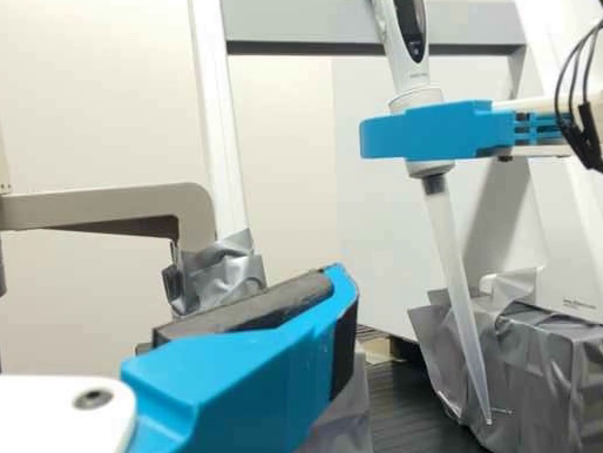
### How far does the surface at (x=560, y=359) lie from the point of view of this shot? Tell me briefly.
The estimated depth of the surface at (x=560, y=359) from the camera is 376 millimeters.

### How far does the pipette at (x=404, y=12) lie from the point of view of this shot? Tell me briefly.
The estimated depth of the pipette at (x=404, y=12) from the camera is 366 millimeters.

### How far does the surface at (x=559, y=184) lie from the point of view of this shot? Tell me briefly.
The estimated depth of the surface at (x=559, y=184) from the camera is 409 millimeters.

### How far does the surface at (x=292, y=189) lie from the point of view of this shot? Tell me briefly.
The estimated depth of the surface at (x=292, y=189) from the camera is 1109 millimeters.

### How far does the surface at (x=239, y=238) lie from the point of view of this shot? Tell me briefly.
The estimated depth of the surface at (x=239, y=238) from the camera is 312 millimeters.

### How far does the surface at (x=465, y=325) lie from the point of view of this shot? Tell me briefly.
The estimated depth of the surface at (x=465, y=325) from the camera is 421 millimeters.

